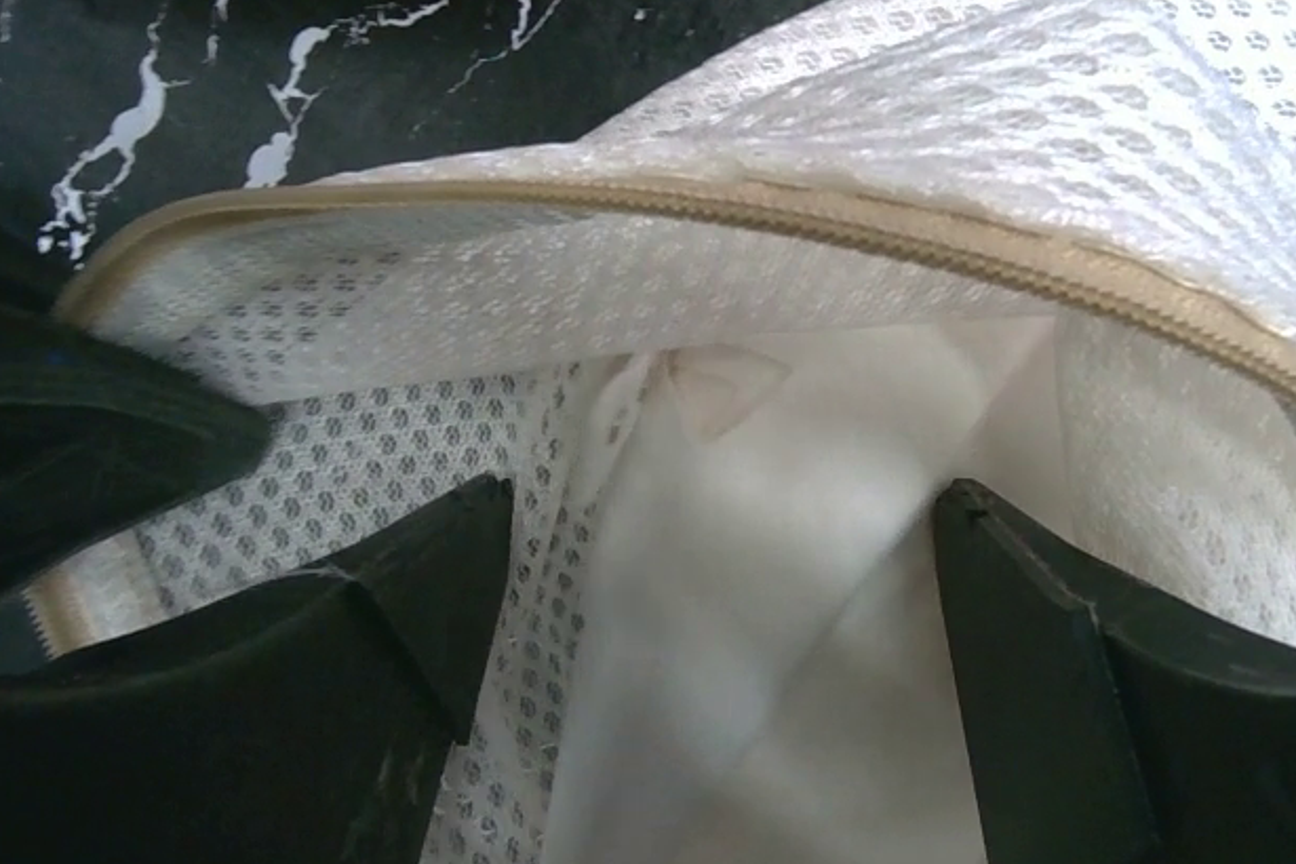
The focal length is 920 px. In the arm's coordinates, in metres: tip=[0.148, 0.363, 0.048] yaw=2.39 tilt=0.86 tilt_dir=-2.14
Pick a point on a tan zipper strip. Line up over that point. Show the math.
Tan zipper strip: at (1077, 275)
Where the gripper would land: (718, 499)
Error right in the image ≈ 0.051 m
Error up in the image ≈ 0.033 m
Image right, in the arm's axes = (cos(yaw), sin(yaw)) = (cos(2.39), sin(2.39)) = (-0.731, 0.683)
Image up, in the arm's axes = (-sin(yaw), cos(yaw)) = (-0.683, -0.731)
Move = error right × image right + error up × image up = 0.051 × (-0.731, 0.683) + 0.033 × (-0.683, -0.731) = (-0.060, 0.011) m
Target = tip + move = (0.148, 0.363) + (-0.060, 0.011) = (0.088, 0.374) m
Length of the move = √((-0.060)² + 0.011²) = 0.061 m
Lined up already (within 0.02 m)? 0.061 ≥ 0.02, so no
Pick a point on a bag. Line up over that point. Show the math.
Bag: at (1141, 224)
Where the gripper would land: (718, 499)
Error right in the image ≈ 0.059 m
Error up in the image ≈ 0.039 m
Image right, in the arm's axes = (cos(yaw), sin(yaw)) = (cos(2.39), sin(2.39)) = (-0.731, 0.683)
Image up, in the arm's axes = (-sin(yaw), cos(yaw)) = (-0.683, -0.731)
Move = error right × image right + error up × image up = 0.059 × (-0.731, 0.683) + 0.039 × (-0.683, -0.731) = (-0.070, 0.012) m
Target = tip + move = (0.148, 0.363) + (-0.070, 0.012) = (0.078, 0.375) m
Length of the move = √((-0.070)² + 0.012²) = 0.071 m
Lined up already (within 0.02 m)? 0.071 ≥ 0.02, so no
